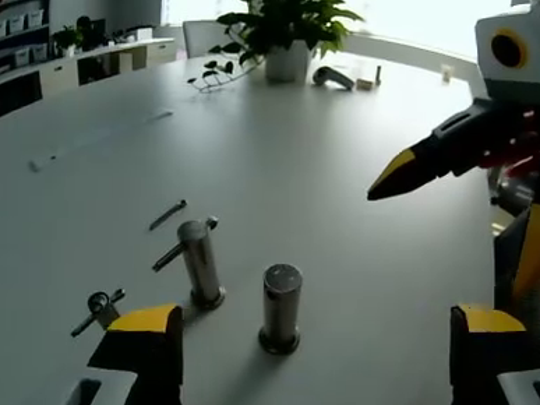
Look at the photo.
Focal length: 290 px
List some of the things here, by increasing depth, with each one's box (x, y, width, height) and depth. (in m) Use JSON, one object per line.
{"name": "metal cylinder", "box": [88, 292, 32, 39], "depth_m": 0.105}
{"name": "metal cylinder", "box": [258, 264, 45, 91], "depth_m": 0.156}
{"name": "metal cylinder", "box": [177, 218, 48, 91], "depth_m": 0.157}

